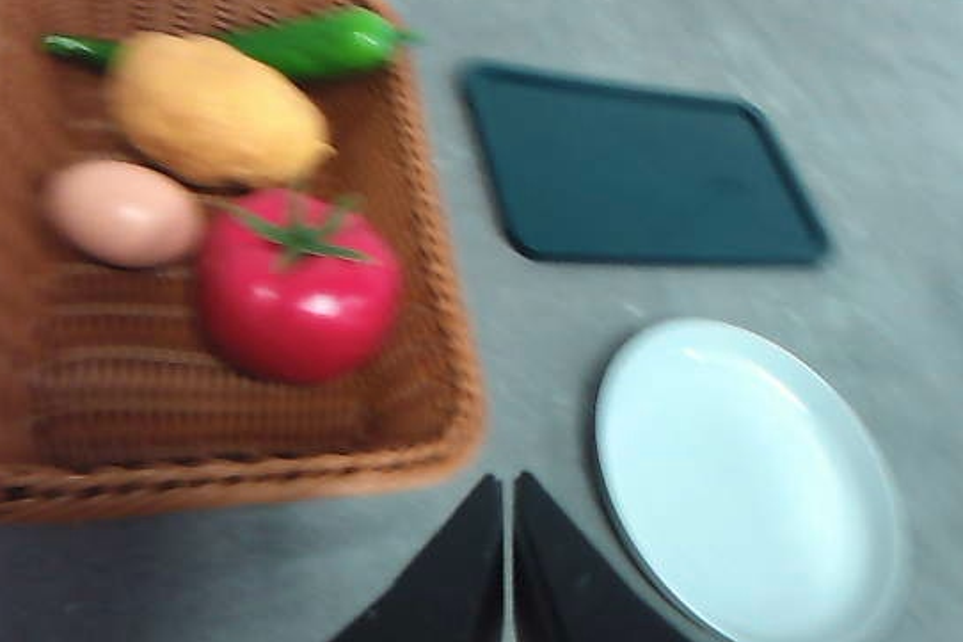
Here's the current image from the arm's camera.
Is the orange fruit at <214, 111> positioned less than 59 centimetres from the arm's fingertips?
yes
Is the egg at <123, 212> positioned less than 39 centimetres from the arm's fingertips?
yes
